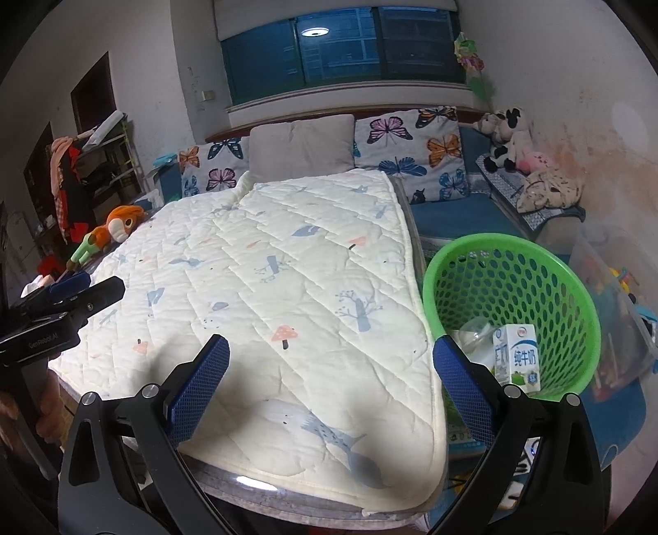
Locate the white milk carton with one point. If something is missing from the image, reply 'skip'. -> 517,359
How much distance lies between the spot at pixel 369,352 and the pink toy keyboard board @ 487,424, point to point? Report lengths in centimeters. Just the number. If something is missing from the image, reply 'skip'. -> skip
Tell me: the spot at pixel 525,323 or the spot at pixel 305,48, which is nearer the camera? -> spot at pixel 525,323
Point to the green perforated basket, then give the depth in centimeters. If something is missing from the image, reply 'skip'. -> 535,268, 30.8 centimeters
